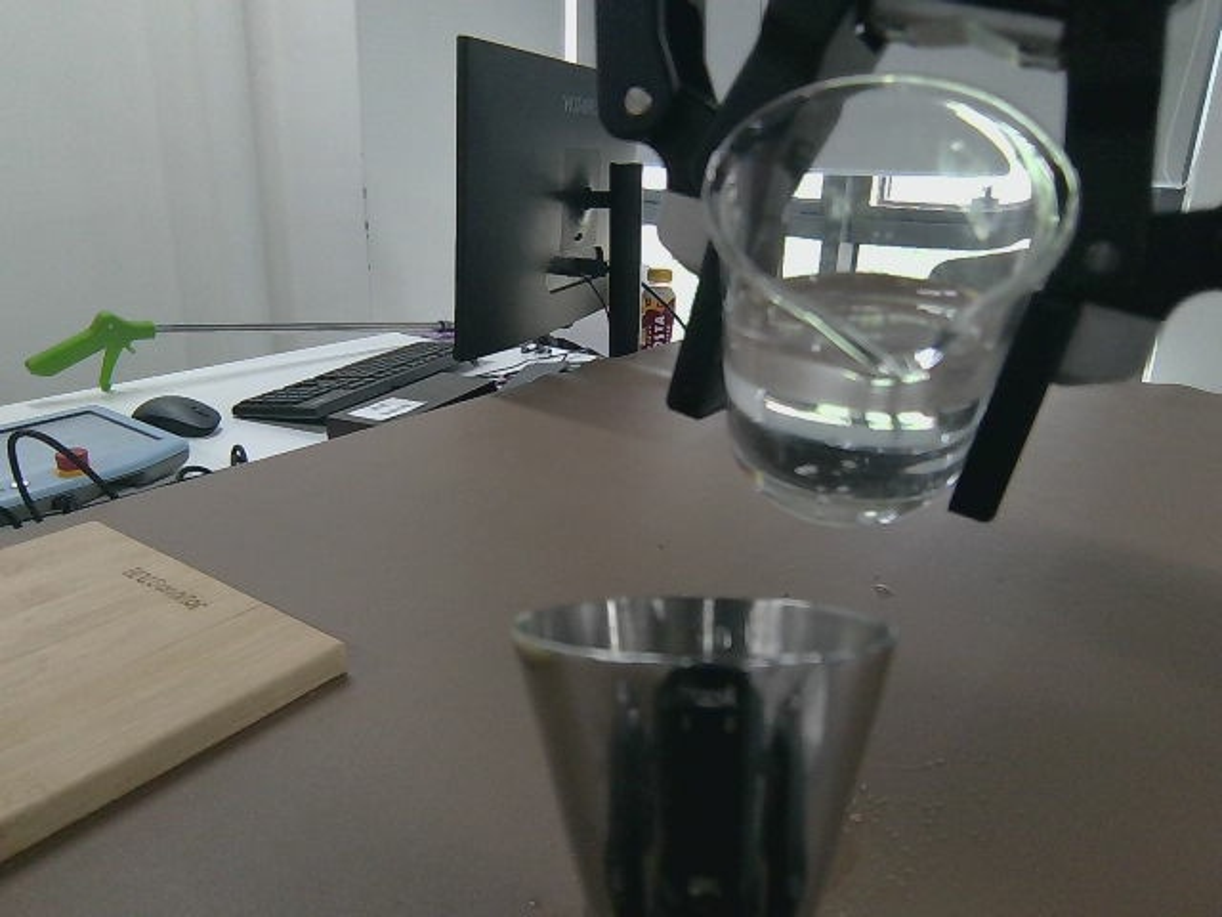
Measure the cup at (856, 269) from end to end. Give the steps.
Real span ~ 7.0 cm
Opposite edges: (754, 483), (946, 83)
Apparent span = sqrt((946 - 754)**2 + (483 - 83)**2) = 444 px
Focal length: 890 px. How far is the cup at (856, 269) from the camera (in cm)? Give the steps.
Depth = focal length * real span / apparent span = 890 * 7.0 / 444 = 14.0 cm
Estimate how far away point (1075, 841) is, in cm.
34.7
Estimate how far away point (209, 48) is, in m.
2.30
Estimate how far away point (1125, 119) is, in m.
0.14
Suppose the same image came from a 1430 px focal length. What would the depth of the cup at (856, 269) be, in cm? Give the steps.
Depth = focal length * real span / apparent span = 1430 * 7.0 / 444 = 22.5 cm
